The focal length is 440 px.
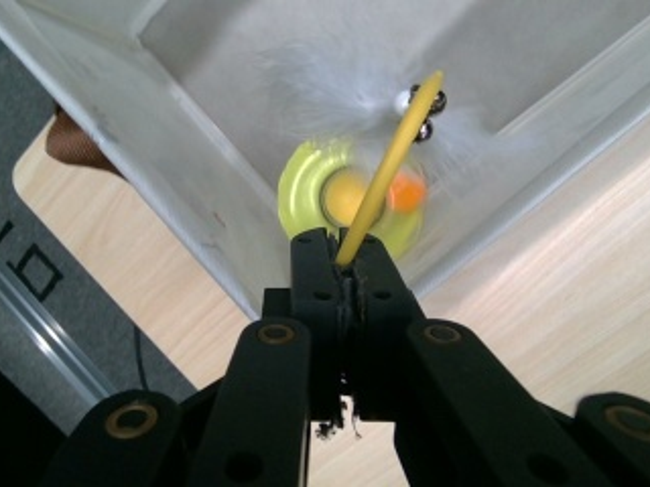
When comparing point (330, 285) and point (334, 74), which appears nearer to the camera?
point (330, 285)

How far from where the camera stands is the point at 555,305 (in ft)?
1.23

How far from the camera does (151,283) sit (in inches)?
16.10

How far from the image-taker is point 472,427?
0.06 metres

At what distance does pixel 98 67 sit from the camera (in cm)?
25.6

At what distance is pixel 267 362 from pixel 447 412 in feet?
0.09

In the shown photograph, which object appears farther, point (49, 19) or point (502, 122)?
point (502, 122)

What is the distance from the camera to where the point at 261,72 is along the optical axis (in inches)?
14.25

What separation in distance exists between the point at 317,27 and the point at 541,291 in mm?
280

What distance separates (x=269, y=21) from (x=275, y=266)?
0.712 feet

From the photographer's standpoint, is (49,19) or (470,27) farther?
(470,27)

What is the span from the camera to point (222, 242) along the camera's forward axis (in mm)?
215

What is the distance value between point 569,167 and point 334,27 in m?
0.25

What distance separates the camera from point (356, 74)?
354mm

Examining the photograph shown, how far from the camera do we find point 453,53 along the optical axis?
34.5cm

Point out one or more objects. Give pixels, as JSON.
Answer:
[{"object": "yellow-green ring toy", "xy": [311, 187]}, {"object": "thin yellow stick", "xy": [384, 183]}]

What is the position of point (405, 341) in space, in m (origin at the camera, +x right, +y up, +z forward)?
(0.014, -0.017, 0.077)

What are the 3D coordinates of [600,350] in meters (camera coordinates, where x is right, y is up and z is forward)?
(0.225, -0.088, 0.376)
